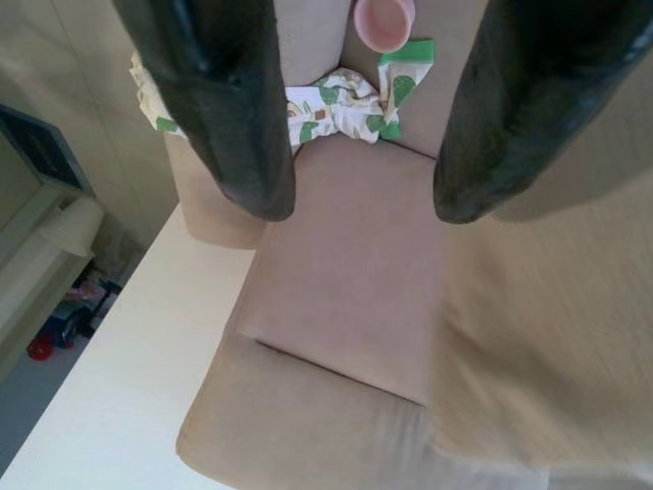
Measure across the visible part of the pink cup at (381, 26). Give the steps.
Physical span ~ 7.4 cm
Opposite edges: (355, 26), (410, 26)
Apparent span = 410 - 355 = 55 px
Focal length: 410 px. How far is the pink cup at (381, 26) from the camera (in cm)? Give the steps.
Distance = focal length * physical span / apparent span = 410 * 7.4 / 55 = 55.2 cm
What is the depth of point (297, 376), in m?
0.65
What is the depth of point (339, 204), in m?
0.69
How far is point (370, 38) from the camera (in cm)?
55.8
